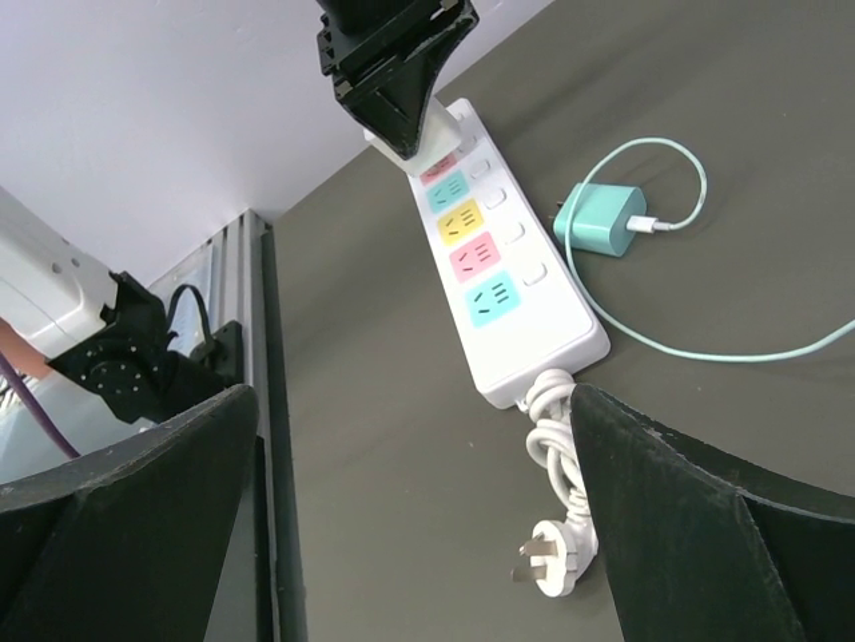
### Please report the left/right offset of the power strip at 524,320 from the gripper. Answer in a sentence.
To line the gripper up with the power strip at 524,320, it needs to move 6.2 centimeters right.

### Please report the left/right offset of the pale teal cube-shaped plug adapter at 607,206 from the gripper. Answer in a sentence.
To line the gripper up with the pale teal cube-shaped plug adapter at 607,206, it needs to move 11.7 centimeters right.

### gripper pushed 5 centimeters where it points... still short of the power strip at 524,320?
yes

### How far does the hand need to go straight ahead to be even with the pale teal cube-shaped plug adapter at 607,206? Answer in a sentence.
The pale teal cube-shaped plug adapter at 607,206 lies ahead of the gripper tips, along the gripper axis, by 18.6 centimeters.

